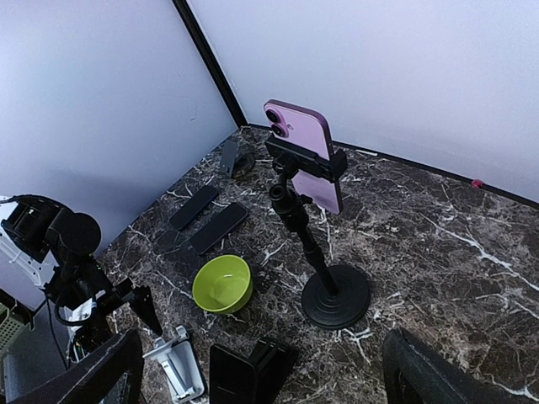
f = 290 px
Which is nearer to the fingers' tips: the tall black phone stand at x=336, y=295 or the green bowl at x=223, y=284?
1. the green bowl
2. the tall black phone stand
2. the tall black phone stand
Estimate how far from the lens the pink phone at x=310, y=131 is.
1. 12 cm
2. 17 cm
3. 35 cm
4. 25 cm
4. 25 cm
What lateral offset do the fingertips have to make up to be aligned with the pink phone at x=310, y=131?
1. 4 cm to the right
2. 4 cm to the left
1. 4 cm to the right
vertical offset, wrist-cam image, gripper line to the pink phone at x=310, y=131
1. 4 cm down
2. 4 cm up
2. 4 cm up
